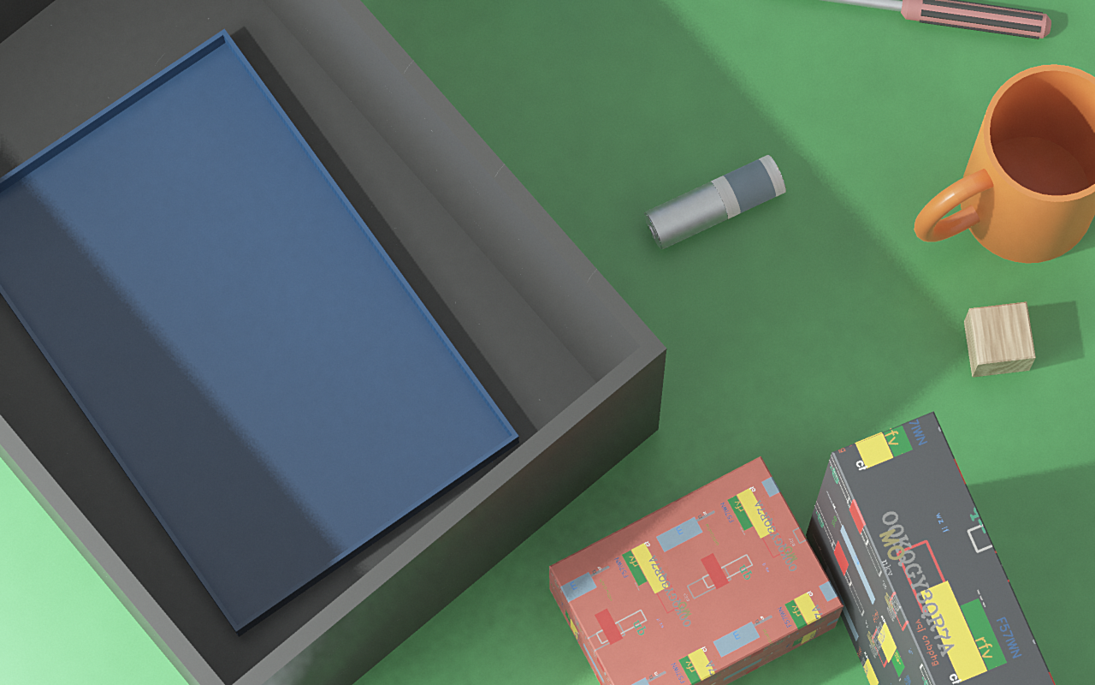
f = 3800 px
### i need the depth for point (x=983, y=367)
about 1.89m

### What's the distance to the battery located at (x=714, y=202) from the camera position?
about 1.91m

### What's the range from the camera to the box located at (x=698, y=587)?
about 1.81m

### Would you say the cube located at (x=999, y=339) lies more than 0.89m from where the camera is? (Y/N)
Y

